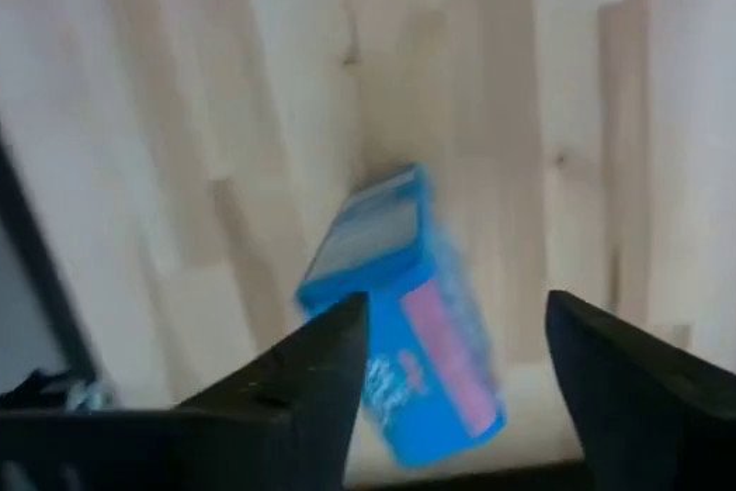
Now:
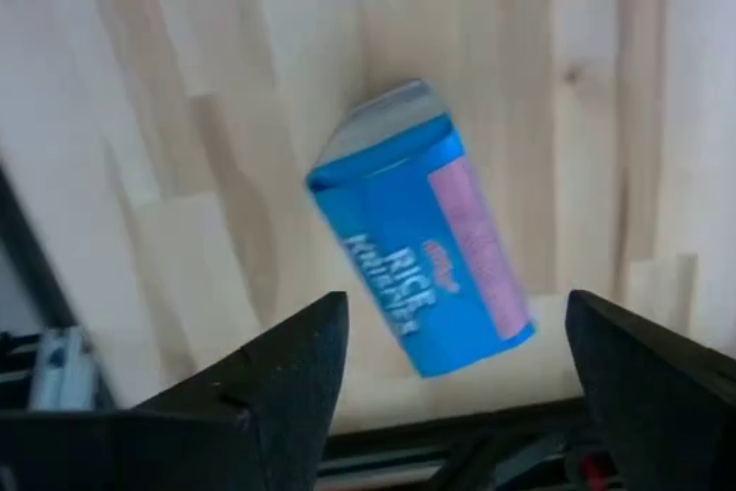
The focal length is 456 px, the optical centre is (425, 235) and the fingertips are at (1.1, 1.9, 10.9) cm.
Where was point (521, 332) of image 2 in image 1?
[491, 427]
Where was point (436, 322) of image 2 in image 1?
[409, 419]
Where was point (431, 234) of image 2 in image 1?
[406, 344]
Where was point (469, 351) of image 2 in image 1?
[442, 444]
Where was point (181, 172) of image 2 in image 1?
[200, 244]
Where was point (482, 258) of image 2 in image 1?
[453, 362]
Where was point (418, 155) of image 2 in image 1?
[394, 278]
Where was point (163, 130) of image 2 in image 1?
[185, 208]
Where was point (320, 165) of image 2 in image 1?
[309, 281]
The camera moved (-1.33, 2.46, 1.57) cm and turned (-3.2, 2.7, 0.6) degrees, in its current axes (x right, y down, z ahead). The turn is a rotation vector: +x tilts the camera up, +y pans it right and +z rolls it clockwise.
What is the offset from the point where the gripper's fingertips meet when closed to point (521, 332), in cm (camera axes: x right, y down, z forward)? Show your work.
In image 1: (491, 427)
Lens distortion: small
Corrected for the turn = (491, 427) rotated by (3.2, -2.7, -0.6) degrees = (470, 396)
Disparity in y = 396 - 332 = 64 px
Pixels from centre = 396 - 235 = 161 px
Depth = (focal length · move down - pixels from centre · move ahead) / disparity = (456 · 2.46 - 161 · 1.57) / 64 = (1121.76 - 252.77) / 64 = 868.99 / 64 = 13.6 cm
Right of the camera = (x - centre x) · depth / focal length = (521 - 425) · 13.6 / 456 = 2.9 cm
Down from the camera = (y - centre y) · depth / focal length = (332 - 235) · 13.6 / 456 = 2.9 cm
Offset = (right, down, depth) - fingertips = (2.9, 2.9, 13.6) - (1.1, 1.9, 10.9) = (1.8, 1.0, 2.7) cm
Between the fingers? no
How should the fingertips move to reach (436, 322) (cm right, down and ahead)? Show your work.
In image 1: (409, 419)
Lens distortion: small
Corrected for the turn = (409, 419) rotated by (3.2, -2.7, -0.6) degrees = (390, 391)
Disparity in y = 391 - 322 = 69 px
Pixels from centre = 391 - 235 = 156 px
Depth = (focal length · move down - pixels from centre · move ahead) / disparity = (456 · 2.46 - 156 · 1.57) / 69 = (1121.76 - 244.92) / 69 = 876.84 / 69 = 12.7 cm
Right of the camera = (x - centre x) · depth / focal length = (436 - 425) · 12.7 / 456 = 0.3 cm
Down from the camera = (y - centre y) · depth / focal length = (322 - 235) · 12.7 / 456 = 2.4 cm
Offset = (right, down, depth) - fingertips = (0.3, 2.4, 12.7) - (1.1, 1.9, 10.9) = (-0.8, 0.5, 1.8) cm
Between the fingers? maybe
